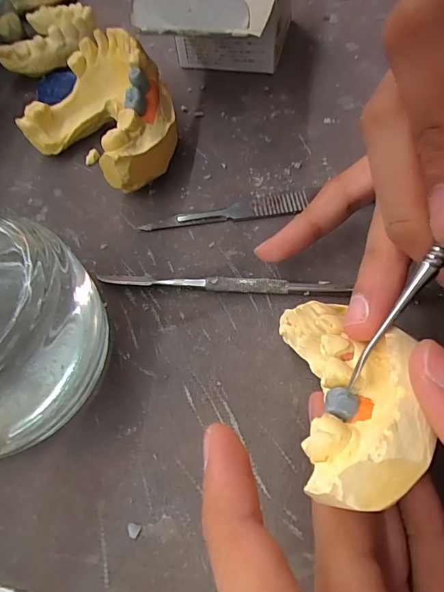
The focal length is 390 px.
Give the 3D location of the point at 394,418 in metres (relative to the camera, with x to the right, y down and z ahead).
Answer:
(0.037, 0.026, 0.083)

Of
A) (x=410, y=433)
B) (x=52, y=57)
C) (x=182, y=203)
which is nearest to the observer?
(x=410, y=433)

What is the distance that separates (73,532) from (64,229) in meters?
0.117

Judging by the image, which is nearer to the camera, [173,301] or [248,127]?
[173,301]

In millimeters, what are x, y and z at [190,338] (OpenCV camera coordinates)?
(-12, 15, 142)

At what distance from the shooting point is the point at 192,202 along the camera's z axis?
0.173 metres

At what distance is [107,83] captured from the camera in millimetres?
185

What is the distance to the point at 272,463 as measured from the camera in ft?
0.393

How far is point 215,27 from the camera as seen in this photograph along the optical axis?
15.0cm

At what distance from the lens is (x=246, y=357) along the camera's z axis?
13.6 cm

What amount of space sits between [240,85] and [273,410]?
17.4cm

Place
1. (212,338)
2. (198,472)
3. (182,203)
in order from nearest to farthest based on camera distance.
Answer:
(198,472)
(212,338)
(182,203)

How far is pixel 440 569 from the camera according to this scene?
9.1 cm

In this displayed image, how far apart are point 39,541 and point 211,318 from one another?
8.6cm

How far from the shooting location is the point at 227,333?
5.59 inches

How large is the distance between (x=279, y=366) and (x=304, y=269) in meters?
0.041

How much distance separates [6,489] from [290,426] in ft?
0.297

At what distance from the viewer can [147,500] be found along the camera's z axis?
11.7 cm

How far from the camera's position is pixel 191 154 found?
0.187m

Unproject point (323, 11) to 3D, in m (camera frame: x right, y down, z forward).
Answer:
(0.061, -0.171, 0.234)

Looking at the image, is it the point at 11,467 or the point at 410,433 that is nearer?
the point at 410,433

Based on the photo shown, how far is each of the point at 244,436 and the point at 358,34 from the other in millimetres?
226

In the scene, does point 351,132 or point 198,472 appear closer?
point 198,472
